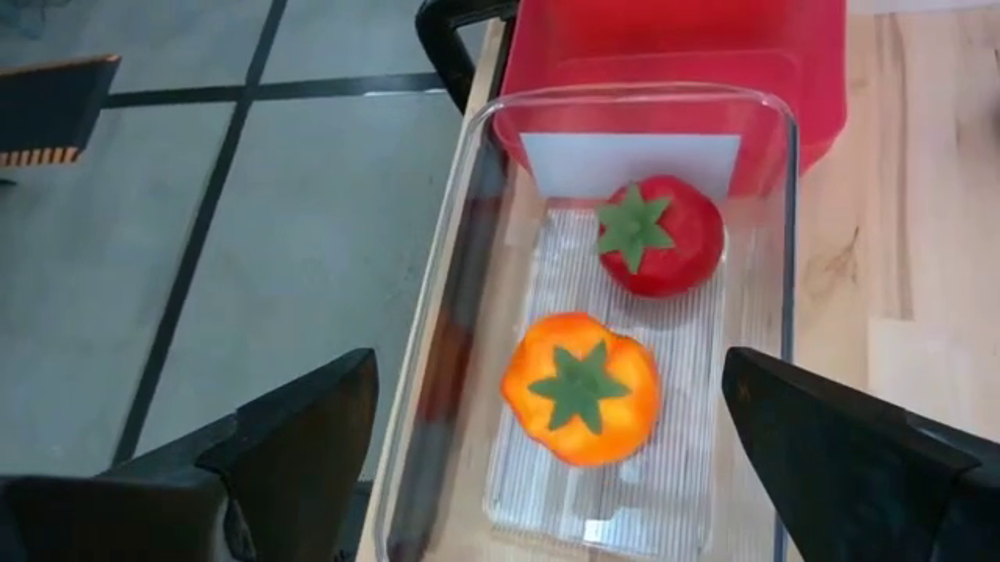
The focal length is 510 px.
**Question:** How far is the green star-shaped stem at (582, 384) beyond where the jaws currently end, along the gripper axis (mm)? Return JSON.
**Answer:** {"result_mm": 116}

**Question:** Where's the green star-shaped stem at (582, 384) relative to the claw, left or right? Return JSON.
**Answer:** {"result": "right"}

